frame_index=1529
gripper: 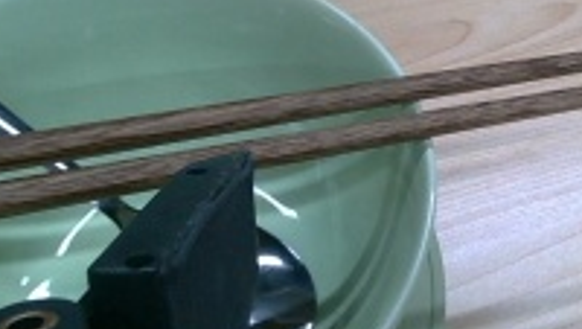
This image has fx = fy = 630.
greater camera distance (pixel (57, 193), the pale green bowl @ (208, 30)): the pale green bowl @ (208, 30)
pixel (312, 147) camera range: 0.11m
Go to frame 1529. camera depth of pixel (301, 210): 0.18m
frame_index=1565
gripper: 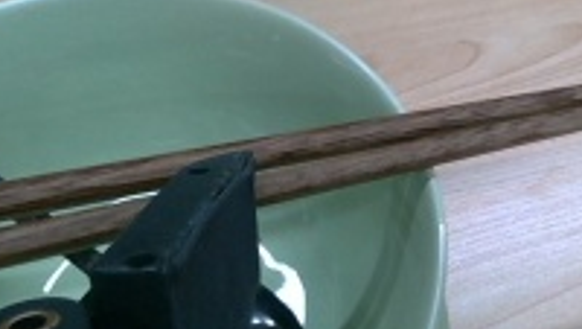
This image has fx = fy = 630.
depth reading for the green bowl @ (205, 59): 0.15m
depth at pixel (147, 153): 0.17m
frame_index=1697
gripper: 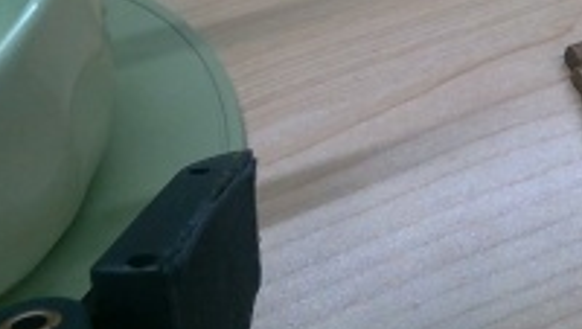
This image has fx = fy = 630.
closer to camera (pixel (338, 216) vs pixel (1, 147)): pixel (1, 147)
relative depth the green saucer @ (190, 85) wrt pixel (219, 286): 0.09m
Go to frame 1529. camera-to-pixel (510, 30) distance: 0.25m
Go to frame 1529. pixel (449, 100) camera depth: 0.23m
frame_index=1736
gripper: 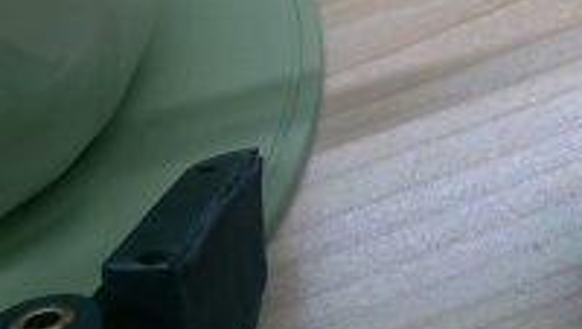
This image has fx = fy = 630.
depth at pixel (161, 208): 0.08m
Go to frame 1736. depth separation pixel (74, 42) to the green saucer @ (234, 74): 0.05m
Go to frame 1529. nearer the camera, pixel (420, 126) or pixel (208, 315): pixel (208, 315)
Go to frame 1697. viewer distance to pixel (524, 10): 0.18m
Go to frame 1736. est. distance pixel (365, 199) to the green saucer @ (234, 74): 0.04m
